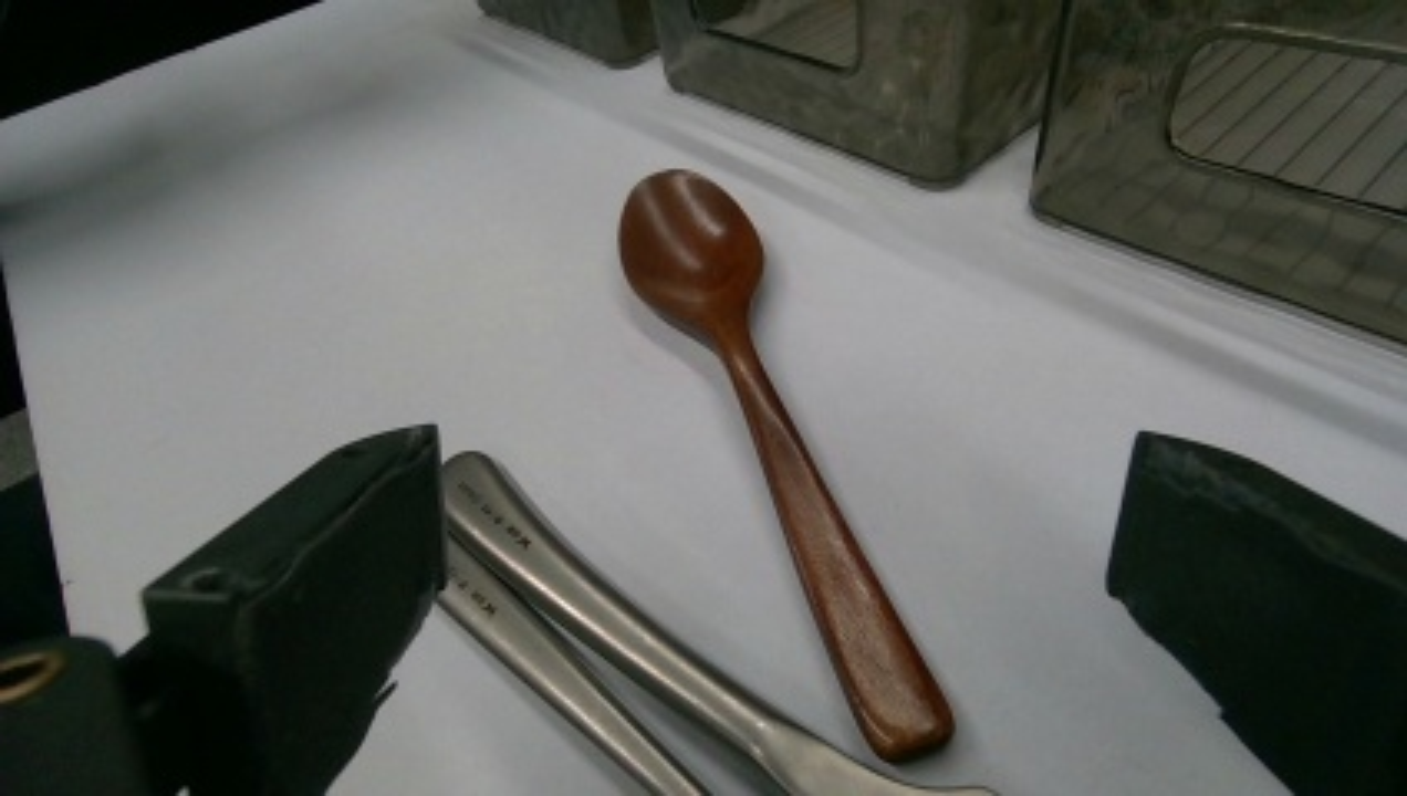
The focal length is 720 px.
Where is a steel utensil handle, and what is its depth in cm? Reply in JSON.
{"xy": [489, 611], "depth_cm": 15.2}
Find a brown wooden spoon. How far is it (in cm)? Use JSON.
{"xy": [691, 247], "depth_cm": 20.3}
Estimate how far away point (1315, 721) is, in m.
0.065
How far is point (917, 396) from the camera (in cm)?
17.7
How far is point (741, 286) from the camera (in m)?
0.198
